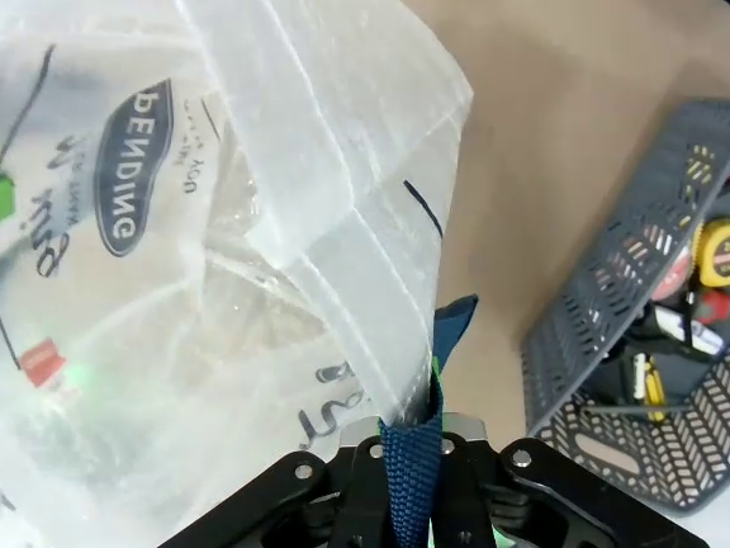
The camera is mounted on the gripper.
<question>Tell me the distance from the viewpoint to the spot at (347, 471).</question>
<answer>100 mm.</answer>
<question>What depth would a depth sensor at the camera report for the spot at (505, 392)?</question>
<answer>423 mm.</answer>
<question>Distance between the spot at (347, 471) and the spot at (505, 392) please</question>
<answer>358 mm.</answer>
<question>how far away is the spot at (616, 37) from the camera in this shot</question>
<answer>297 mm.</answer>
<question>For the log: distance between the spot at (478, 414) and the spot at (506, 310)?</question>
<answer>116 mm.</answer>
<question>I'd like the distance from the camera to the spot at (506, 310).</question>
<answer>396 mm.</answer>
<question>Depth reading at the spot at (517, 104)?</question>
<answer>337 mm.</answer>
<question>Which is farther away in this picture, the spot at (608, 194) or the spot at (478, 414)?</question>
<answer>The spot at (478, 414).</answer>
